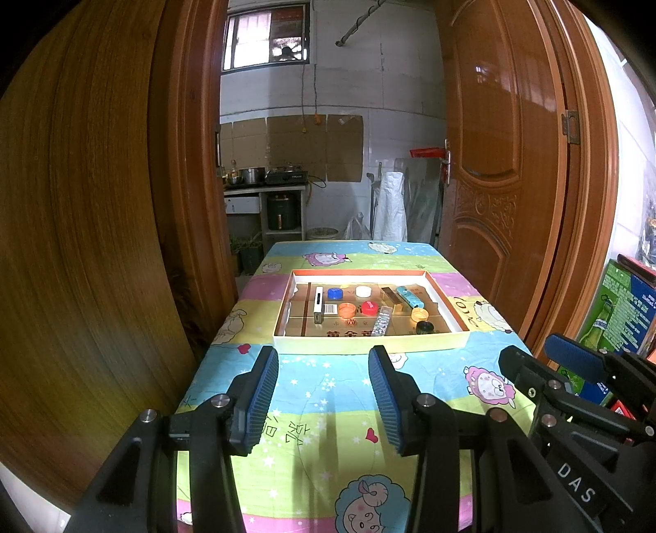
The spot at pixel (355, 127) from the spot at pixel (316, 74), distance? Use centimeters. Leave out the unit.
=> 66.0
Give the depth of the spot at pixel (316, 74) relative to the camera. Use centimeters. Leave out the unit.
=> 171.7
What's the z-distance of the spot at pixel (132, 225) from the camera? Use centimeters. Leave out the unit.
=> 20.1
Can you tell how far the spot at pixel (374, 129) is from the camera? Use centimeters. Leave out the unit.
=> 198.6
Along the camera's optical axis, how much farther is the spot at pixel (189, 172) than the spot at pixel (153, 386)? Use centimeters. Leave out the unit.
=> 7.1
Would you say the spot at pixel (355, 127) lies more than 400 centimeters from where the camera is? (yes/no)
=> no
